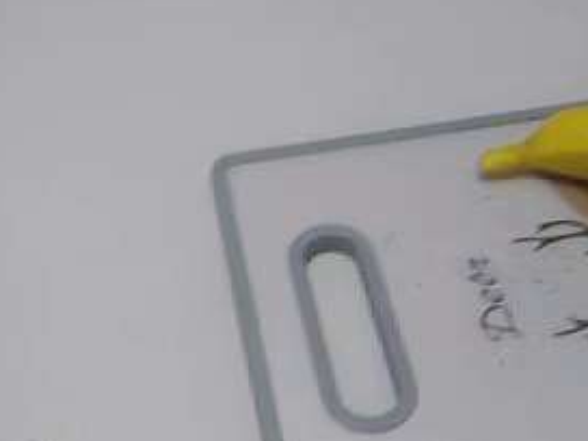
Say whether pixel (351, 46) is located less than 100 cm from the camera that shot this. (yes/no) Yes.
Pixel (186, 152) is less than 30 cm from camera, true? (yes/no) No.
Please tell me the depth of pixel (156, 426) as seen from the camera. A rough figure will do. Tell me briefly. 44 cm or so.
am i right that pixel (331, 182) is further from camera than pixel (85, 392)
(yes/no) Yes.
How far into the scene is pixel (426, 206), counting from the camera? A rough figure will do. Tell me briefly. 51 cm or so.
